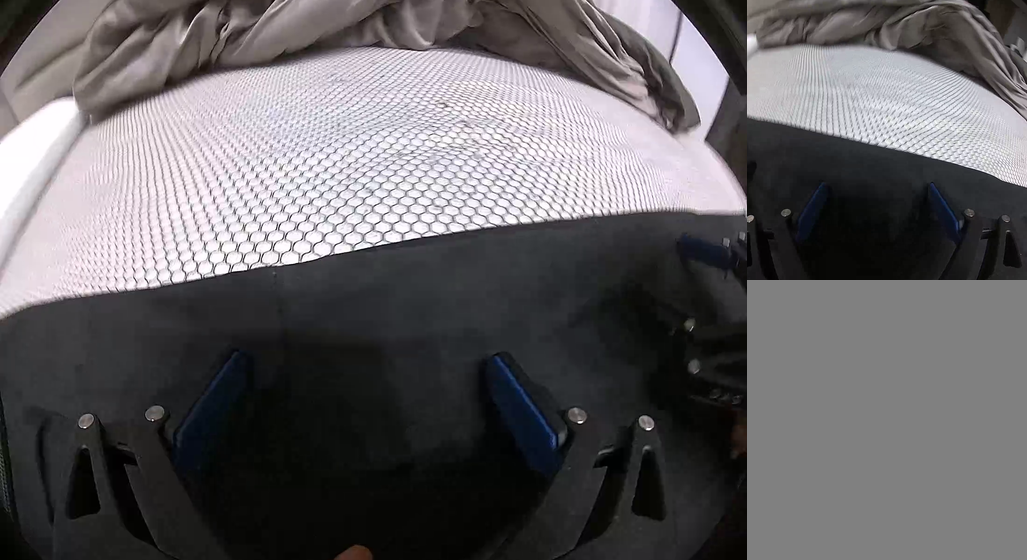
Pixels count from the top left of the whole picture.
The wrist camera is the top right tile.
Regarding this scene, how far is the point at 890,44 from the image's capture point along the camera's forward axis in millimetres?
400

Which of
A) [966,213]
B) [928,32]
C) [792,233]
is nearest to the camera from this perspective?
[792,233]

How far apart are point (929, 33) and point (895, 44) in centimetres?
12.3

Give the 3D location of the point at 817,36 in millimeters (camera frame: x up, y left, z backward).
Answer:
(363, 230, -352)

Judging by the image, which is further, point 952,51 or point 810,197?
point 952,51

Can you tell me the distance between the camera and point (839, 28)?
0.331m

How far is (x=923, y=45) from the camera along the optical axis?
15.09 inches

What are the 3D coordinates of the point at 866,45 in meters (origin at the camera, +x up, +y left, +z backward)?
(0.314, 0.060, -0.399)

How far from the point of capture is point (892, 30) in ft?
1.150

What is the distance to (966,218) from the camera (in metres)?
0.065

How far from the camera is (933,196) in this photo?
10.2cm

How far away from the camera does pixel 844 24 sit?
0.318m

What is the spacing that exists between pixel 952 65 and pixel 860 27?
346mm

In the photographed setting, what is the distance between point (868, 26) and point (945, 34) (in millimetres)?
244

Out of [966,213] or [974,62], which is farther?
[974,62]

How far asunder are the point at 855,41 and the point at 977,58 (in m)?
0.415

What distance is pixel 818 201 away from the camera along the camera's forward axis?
0.274 feet
